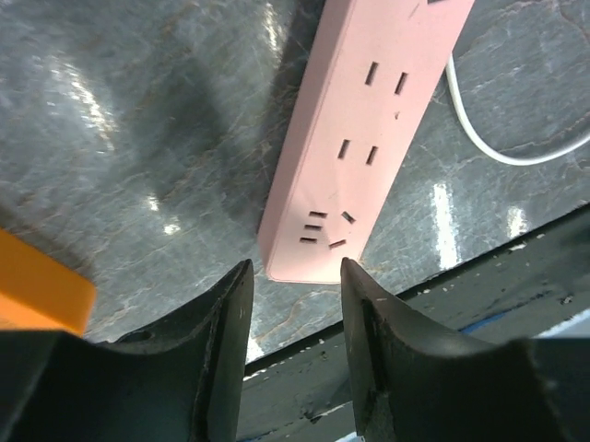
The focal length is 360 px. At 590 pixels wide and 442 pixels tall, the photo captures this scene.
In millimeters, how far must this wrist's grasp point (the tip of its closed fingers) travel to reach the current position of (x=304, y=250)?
10

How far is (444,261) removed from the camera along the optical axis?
22.9 cm

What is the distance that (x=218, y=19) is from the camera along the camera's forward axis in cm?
12.9

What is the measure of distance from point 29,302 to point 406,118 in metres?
0.155

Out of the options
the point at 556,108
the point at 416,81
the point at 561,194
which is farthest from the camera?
the point at 561,194

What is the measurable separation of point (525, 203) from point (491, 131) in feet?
0.214

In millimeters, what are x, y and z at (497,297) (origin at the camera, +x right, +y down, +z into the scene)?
(145, 56, 264)

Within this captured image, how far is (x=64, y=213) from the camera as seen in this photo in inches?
5.72

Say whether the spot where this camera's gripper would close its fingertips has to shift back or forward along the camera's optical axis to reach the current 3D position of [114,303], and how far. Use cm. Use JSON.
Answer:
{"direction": "forward", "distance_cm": 2.3}

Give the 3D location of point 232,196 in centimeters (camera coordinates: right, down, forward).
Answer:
(-3.1, -1.2, 16.4)

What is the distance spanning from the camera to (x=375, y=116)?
0.434 feet

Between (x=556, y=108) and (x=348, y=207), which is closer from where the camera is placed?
(x=348, y=207)

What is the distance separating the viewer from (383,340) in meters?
0.074

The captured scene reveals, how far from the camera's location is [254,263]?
186mm

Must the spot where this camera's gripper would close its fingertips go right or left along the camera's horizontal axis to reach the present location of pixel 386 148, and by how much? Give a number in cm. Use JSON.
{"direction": "right", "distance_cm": 3.5}

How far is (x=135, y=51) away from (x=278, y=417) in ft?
0.785

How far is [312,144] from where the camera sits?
131mm

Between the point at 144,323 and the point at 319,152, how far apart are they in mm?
127

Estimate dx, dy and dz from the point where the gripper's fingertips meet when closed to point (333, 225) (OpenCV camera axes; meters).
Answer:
(0.016, -0.017, 0.004)

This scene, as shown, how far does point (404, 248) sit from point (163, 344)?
169 mm

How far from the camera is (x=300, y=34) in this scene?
0.459 ft

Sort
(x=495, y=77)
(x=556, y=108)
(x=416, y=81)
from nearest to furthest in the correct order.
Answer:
(x=416, y=81) < (x=495, y=77) < (x=556, y=108)

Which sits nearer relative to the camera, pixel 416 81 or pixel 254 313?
pixel 416 81

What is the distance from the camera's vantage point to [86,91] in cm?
12.7

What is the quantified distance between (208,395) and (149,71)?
0.370ft

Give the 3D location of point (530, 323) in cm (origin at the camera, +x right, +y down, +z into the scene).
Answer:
(18.6, 8.2, 29.0)

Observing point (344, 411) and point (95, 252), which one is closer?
point (95, 252)
